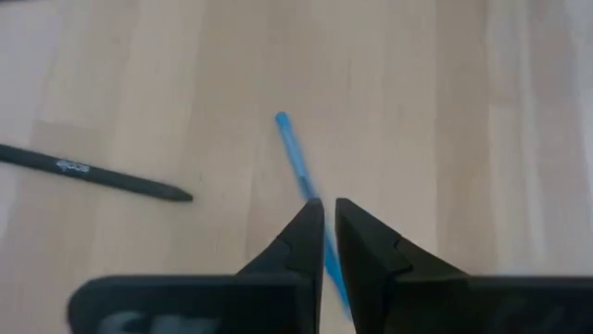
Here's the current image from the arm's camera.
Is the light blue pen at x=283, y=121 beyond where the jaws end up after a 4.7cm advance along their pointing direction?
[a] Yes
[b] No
[a]
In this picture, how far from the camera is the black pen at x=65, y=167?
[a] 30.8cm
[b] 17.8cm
[b]
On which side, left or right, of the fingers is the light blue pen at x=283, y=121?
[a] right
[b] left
[b]
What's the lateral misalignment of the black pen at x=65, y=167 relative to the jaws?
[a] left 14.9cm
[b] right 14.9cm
[a]
